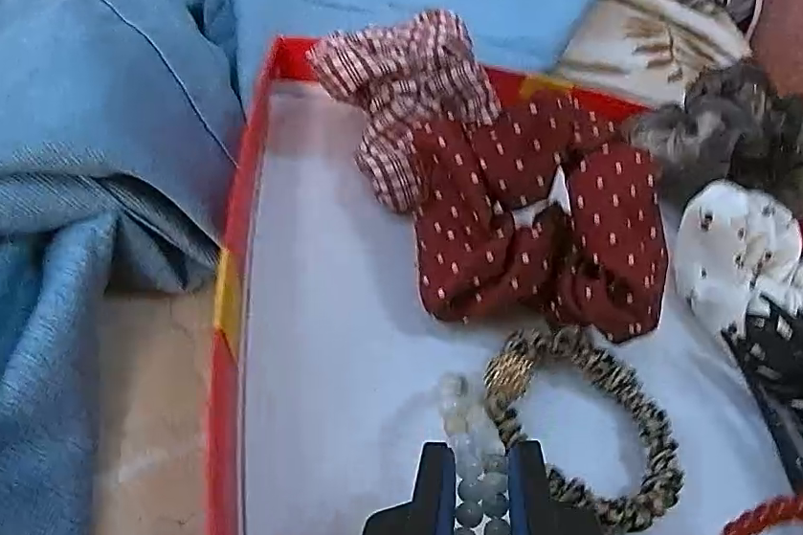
- Which way should the wrist camera pan, left or right, to bring the red patterned scrunchie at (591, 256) to the middle of the image? Return JSON.
- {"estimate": "right"}
- Which half of a mirrored copy of this photo contains the red patterned scrunchie, left or right? Return JSON.
- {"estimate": "left"}
